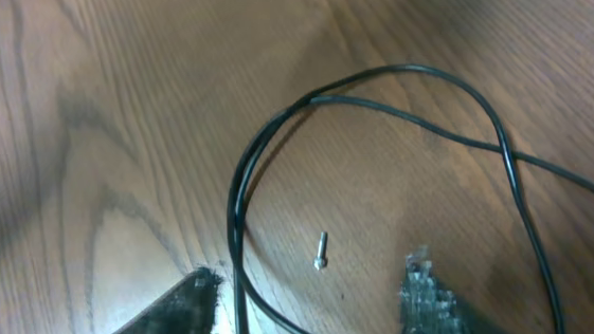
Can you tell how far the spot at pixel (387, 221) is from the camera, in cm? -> About 21.8 cm
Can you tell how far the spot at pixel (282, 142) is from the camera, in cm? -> About 25.0 cm
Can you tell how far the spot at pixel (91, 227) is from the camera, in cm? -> About 24.9 cm
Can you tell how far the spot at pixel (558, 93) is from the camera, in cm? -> About 23.2 cm
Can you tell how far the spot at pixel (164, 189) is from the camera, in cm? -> About 25.1 cm
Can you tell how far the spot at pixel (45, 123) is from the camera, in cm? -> About 29.2 cm
